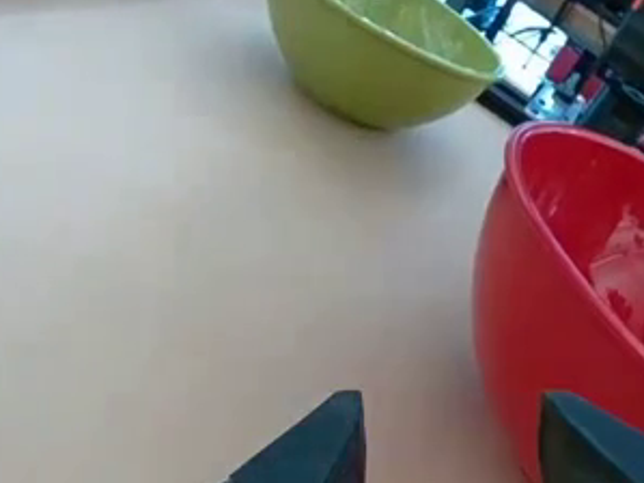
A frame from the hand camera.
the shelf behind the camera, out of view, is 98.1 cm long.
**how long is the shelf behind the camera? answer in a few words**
98.1 cm long

**what is distance of the point at x=182, y=264 to the camera
I need it in millimeters.**
332

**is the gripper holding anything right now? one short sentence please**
it doesn't look like the gripper is holding anything.

**Which is further off, the point at x=33, y=443 or the point at x=113, y=279?**
point at x=113, y=279

**Guess how far the table seen at x=102, y=277 is from the lens. I need it in millimeters.**
301

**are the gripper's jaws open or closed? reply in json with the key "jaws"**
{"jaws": "open"}

**Depth reading at the point at x=214, y=365 in millimeters?**
288

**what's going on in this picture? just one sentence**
a gripper is over a pale tabletop with a red bowl close by on the right and a green bowl further back.

